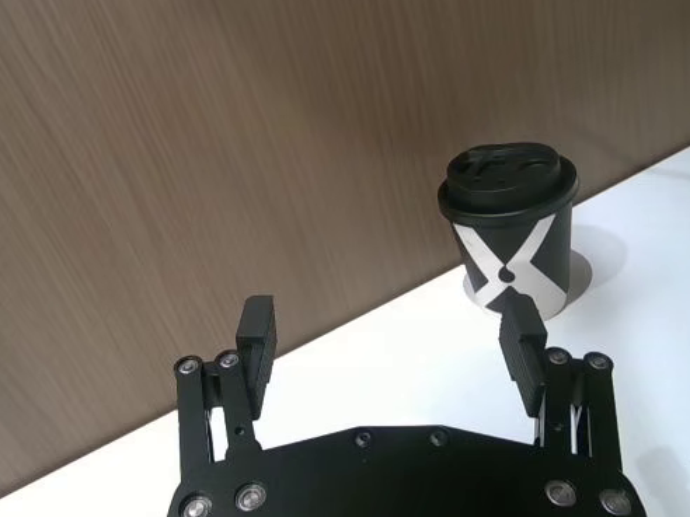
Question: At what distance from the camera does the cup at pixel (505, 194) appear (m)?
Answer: It's 0.330 m away.

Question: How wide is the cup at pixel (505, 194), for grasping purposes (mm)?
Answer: About 76 mm across.

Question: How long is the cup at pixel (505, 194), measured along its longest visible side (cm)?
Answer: Approximately 11.7 cm.

